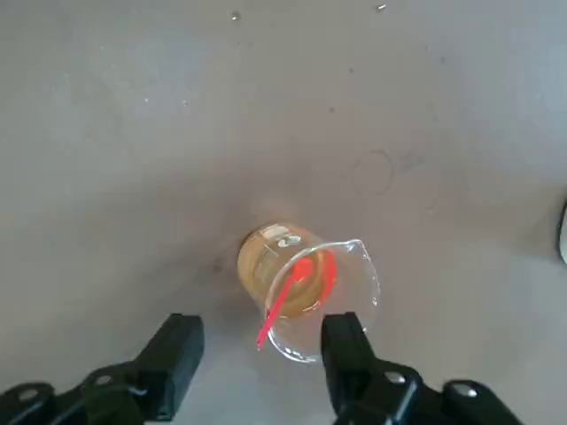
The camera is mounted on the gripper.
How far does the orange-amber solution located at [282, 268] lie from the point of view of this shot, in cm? I'd estimate 19.8cm.
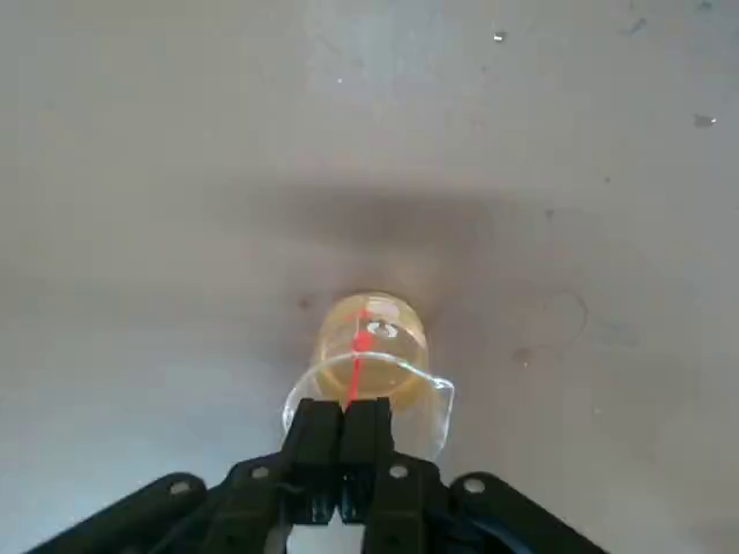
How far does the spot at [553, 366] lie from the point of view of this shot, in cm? I'd estimate 30.2cm.
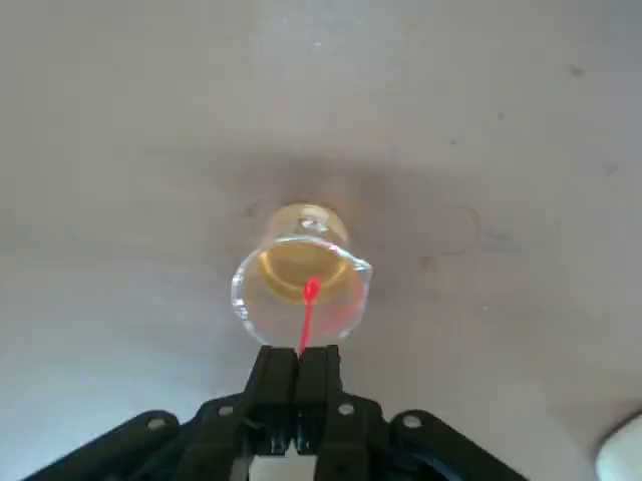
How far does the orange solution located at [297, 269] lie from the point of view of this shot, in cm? I'd estimate 30.5cm.
